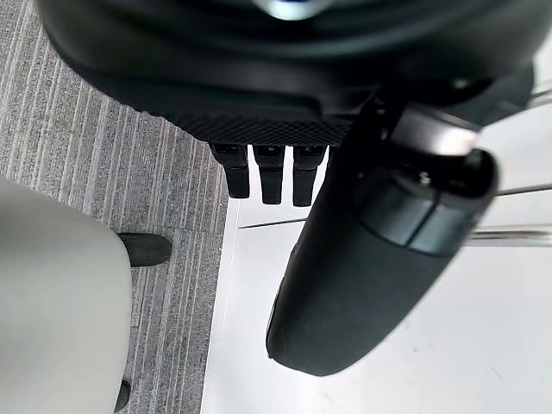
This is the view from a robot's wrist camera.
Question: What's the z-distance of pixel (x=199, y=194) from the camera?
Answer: 0.620 m

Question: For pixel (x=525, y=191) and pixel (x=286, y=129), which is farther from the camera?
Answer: Pixel (x=525, y=191)

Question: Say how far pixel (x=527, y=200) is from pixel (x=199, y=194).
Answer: 0.597 m

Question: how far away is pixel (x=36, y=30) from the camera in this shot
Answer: 0.484 m

